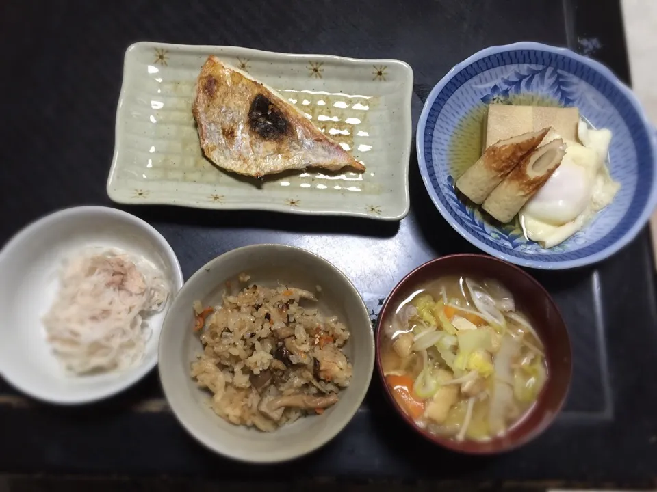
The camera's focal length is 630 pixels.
Question: Which one is closer to the lens, the grilled fish fillet or the carrot slice in soup located at (405, 395), in this image?
A) the carrot slice in soup
B) the grilled fish fillet
Answer: A)

Question: Tell me the distance between the camera and the poached egg.
A) 9.8 inches
B) 16.7 inches
Answer: B)

Question: Tell me the distance between the rectangular ceramic plate located at (308, 87) and the grilled fish fillet located at (257, 127).
A) 1.0 inches
B) 3.8 inches
C) 7.6 inches
D) 1.9 inches
Answer: D)

